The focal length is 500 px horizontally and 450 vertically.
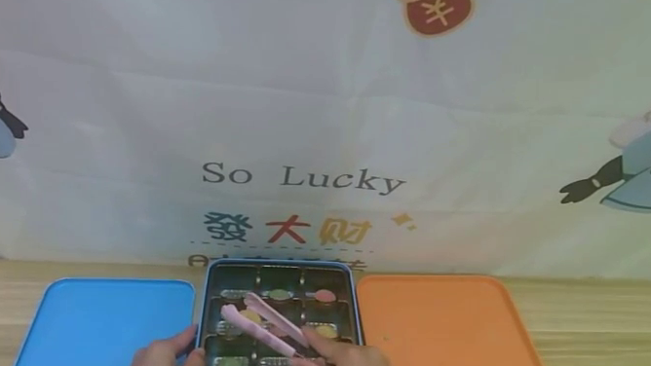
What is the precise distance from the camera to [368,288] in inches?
27.24

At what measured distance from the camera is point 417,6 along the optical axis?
0.407 meters

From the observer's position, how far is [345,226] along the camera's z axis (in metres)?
0.611

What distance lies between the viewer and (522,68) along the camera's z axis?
1.473 feet

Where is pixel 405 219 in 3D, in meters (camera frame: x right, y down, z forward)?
(0.095, 0.050, 0.605)

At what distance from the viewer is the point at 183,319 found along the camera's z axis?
60.3 cm

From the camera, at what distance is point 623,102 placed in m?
0.484

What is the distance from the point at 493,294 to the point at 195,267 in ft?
1.351

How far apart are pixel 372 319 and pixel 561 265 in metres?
0.295

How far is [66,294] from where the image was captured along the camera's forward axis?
1.965 ft

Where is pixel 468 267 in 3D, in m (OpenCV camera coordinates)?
(0.203, 0.135, 0.714)

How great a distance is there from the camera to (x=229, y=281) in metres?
0.658

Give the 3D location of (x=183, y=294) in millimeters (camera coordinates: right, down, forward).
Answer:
(-183, 160, 631)

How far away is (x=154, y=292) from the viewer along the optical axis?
0.620m

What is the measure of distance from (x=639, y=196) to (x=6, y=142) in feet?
2.309
